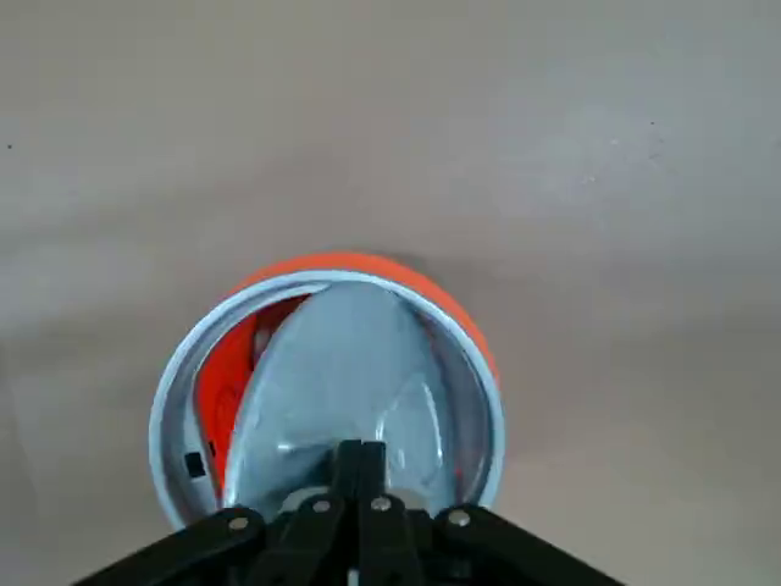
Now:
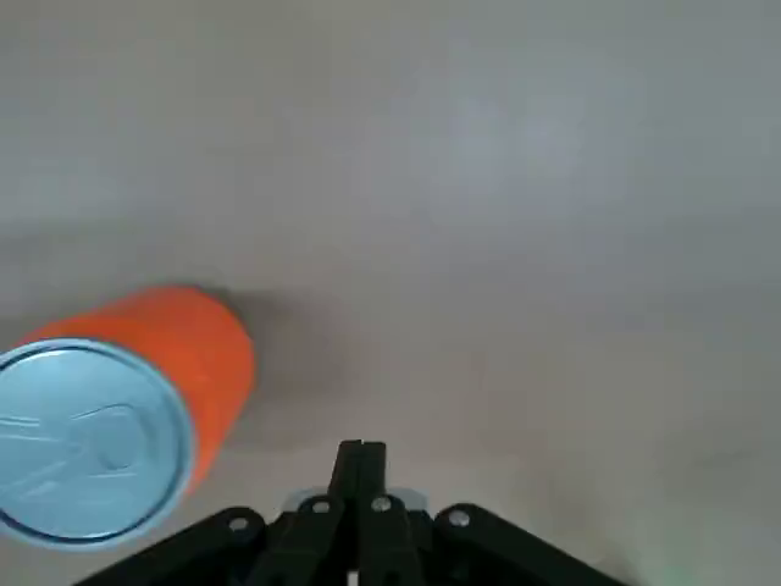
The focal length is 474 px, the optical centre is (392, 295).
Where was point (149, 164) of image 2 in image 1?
[333, 101]
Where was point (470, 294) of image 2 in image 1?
[753, 237]
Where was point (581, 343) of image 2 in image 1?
out of view
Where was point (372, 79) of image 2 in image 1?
out of view
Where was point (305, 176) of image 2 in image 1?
[528, 98]
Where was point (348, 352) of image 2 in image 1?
[594, 327]
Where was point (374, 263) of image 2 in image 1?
[621, 204]
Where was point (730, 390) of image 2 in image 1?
out of view
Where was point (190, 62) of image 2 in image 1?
out of view
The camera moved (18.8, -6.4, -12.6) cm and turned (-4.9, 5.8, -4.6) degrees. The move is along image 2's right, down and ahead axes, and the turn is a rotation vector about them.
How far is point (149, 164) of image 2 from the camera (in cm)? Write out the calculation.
In image 1: (333, 101)
Lens distortion: small
Without the rotation = (333, 101) rotated by (4.9, -5.8, 4.6) degrees = (299, 42)
Parallax in x = 299 - 149 = 150 px
Pixels from centre = 299 - 392 = -93 px
Depth = (focal length * move right - pixels from centre * move ahead) / parallax = (474 * 18.8 - (-93) * (-12.6)) / 150 = (8911.2 - 1171.8) / 150 = 7739.4 / 150 = 51.6 cm
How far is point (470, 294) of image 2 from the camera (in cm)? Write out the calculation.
In image 1: (753, 237)
Lens distortion: small
Without the rotation = (753, 237) rotated by (4.9, -5.8, 4.6) degrees = (691, 227)
Parallax in x = 691 - 470 = 221 px
Pixels from centre = 691 - 392 = 299 px
Depth = (focal length * move right - pixels from centre * move ahead) / parallax = (474 * 18.8 - 299 * (-12.6)) / 221 = (8911.2 - (-3767.4)) / 221 = 12678.6 / 221 = 57.4 cm
